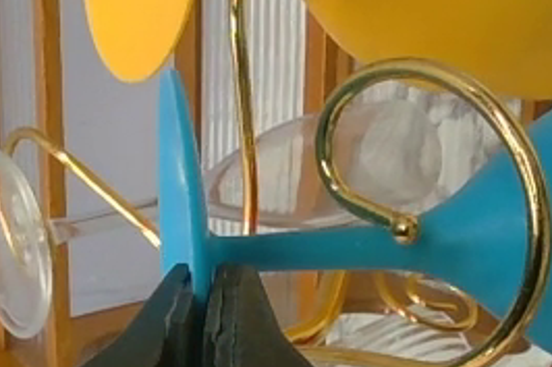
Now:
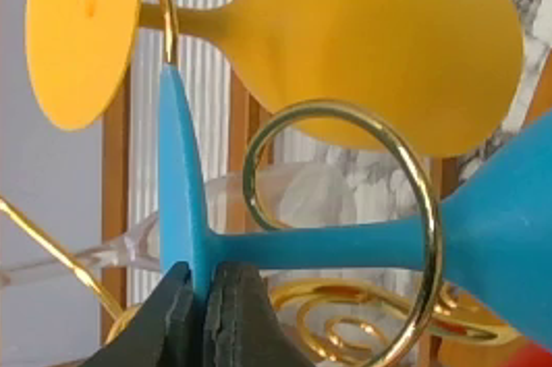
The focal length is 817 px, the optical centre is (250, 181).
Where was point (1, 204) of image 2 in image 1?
[62, 156]
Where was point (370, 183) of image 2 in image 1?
[455, 118]
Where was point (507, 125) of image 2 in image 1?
out of view
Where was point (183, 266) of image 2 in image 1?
on the gripper
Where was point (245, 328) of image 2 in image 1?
on the gripper
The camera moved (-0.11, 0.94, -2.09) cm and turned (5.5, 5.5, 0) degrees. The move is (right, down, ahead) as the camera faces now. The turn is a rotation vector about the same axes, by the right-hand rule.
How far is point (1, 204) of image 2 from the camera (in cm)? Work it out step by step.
In image 1: (62, 156)
Lens distortion: small
With the camera's turn undone = (62, 156) rotated by (-5.5, -5.5, 0) degrees = (-23, 235)
Parallax in y = 235 − 204 = 31 px
Pixels from centre = 235 − 181 = 54 px
Depth = (focal length × move down − pixels from centre × move ahead) ÷ parallax = (817 × 0.94 − 54 × (-2.09)) ÷ 31 = (767.98 − (-112.86)) ÷ 31 = 880.84 ÷ 31 = 28.4 cm
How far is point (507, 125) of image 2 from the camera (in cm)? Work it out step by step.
In image 1: out of view, so can't triangulate
Depth ≈ 50.5 cm
